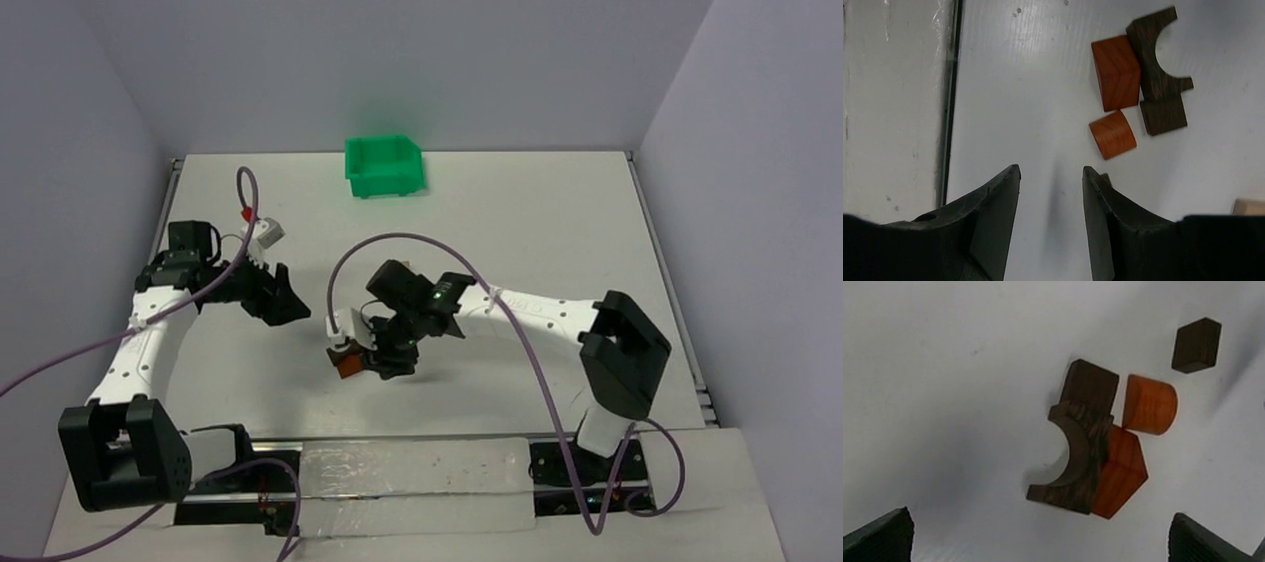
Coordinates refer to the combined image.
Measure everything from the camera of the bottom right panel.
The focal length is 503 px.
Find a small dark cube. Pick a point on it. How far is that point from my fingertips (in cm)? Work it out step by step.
Where the fingertips would meet: at (1037, 522), depth ≈ 14.9 cm
Small dark cube: at (1197, 345), depth ≈ 31.9 cm
Ahead = object depth − fingertip depth = 31.9 − 14.9 = 17.0 cm
Right of the fingertips ≈ 9.6 cm
Down from the fingertips ≈ -9.3 cm
Total distance = √(ahead² + right² + down²) = √(17.0² + 9.6² + (-9.3)²) = 21.6 cm
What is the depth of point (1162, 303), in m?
0.339
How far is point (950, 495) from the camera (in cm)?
28.1
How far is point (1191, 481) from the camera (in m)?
0.347
